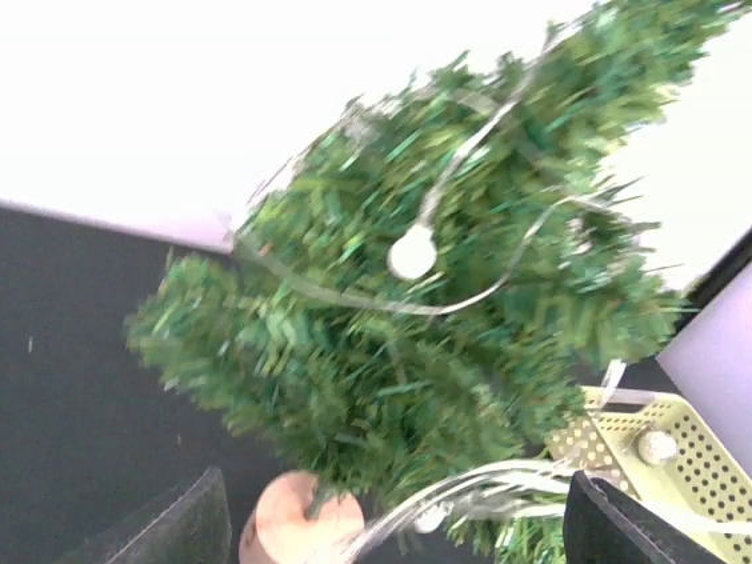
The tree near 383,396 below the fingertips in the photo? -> no
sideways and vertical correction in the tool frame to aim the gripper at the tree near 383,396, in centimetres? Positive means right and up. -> -0.7, -4.7
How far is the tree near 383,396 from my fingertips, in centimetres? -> 11.6
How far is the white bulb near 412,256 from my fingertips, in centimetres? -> 10.7
